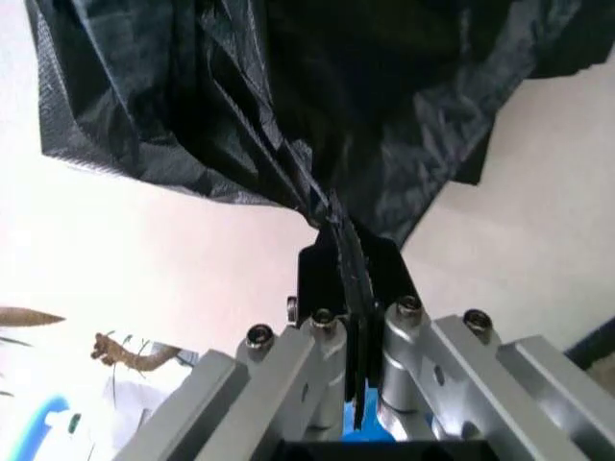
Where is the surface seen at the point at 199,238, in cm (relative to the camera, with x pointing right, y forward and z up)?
(-14.2, 42.5, -0.4)

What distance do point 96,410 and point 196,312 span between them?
0.75 meters

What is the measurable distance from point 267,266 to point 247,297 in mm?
62

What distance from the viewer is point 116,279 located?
476mm

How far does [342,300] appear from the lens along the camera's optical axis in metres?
0.11

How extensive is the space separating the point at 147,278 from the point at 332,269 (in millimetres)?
422

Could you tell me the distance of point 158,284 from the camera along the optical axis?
1.554ft

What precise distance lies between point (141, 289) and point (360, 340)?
46.5 centimetres

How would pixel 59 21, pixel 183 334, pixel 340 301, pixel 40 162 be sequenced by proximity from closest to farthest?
pixel 340 301 → pixel 59 21 → pixel 40 162 → pixel 183 334

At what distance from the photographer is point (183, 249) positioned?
435 mm

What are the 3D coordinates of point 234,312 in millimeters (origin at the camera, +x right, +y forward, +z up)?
(-109, 494, -92)

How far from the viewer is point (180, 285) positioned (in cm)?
47.1

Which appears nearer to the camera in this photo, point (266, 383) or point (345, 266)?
point (266, 383)

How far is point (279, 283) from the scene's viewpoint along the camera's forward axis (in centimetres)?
45.6

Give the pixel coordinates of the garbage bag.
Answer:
(288, 96)

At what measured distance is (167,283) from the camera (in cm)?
47.1

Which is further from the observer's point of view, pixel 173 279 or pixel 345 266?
pixel 173 279

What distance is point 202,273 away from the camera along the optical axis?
45.6 cm
